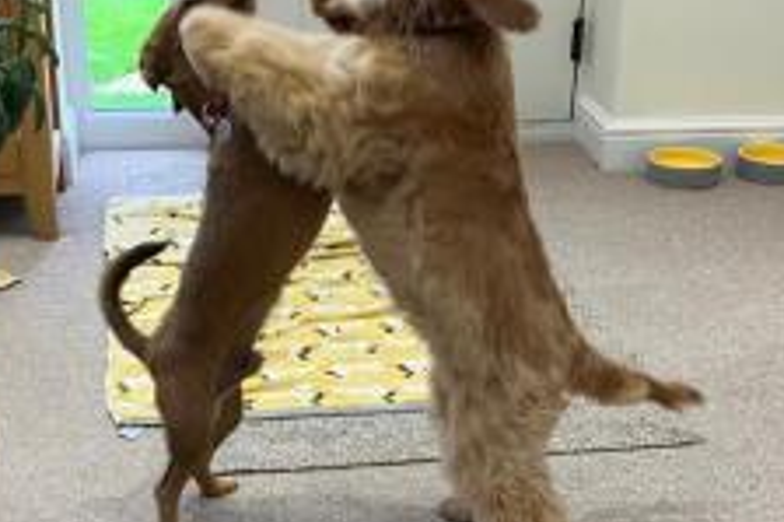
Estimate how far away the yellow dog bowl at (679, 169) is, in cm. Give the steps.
Endpoints: (644, 166), (724, 166)
Actual size ≈ 18.6 cm
Apparent size = 724 - 644 = 80 px
Focal length ≈ 1390 px
Distance = focal length * actual size / apparent size = 1390 * 18.6 / 80 = 323.2 cm
